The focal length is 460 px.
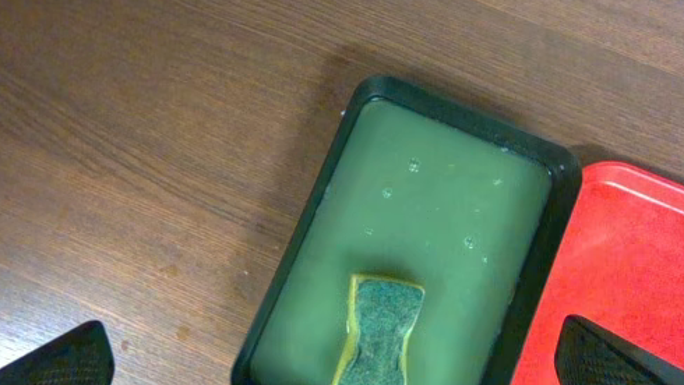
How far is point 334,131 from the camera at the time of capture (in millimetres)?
392

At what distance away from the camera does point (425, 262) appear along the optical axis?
370 mm

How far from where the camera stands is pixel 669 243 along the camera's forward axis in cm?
37.9

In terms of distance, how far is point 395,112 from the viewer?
15.29 inches

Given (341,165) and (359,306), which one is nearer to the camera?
(359,306)

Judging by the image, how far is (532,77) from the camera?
403 mm

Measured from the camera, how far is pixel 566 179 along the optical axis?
1.190 feet

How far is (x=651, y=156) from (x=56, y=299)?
517 mm

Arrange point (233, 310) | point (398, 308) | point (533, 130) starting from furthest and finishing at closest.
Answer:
point (533, 130), point (233, 310), point (398, 308)

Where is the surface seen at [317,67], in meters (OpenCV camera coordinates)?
(-0.022, -0.111, 0.401)

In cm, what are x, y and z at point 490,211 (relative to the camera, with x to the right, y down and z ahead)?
(12.3, 1.6, 37.7)

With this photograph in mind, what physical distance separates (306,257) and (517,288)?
0.172 m

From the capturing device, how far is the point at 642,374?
0.071 meters

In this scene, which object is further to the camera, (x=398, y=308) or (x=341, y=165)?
(x=341, y=165)

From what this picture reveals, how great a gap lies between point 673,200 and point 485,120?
0.576ft

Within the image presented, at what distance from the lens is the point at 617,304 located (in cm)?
37.1

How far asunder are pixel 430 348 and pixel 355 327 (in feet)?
0.217

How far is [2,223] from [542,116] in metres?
0.471

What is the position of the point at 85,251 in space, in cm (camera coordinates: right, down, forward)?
(-21.2, 4.9, 37.2)

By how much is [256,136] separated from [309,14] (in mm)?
123

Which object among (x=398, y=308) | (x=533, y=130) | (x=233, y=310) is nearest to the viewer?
(x=398, y=308)

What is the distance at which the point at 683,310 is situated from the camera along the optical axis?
0.371 metres

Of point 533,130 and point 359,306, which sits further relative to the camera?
point 533,130
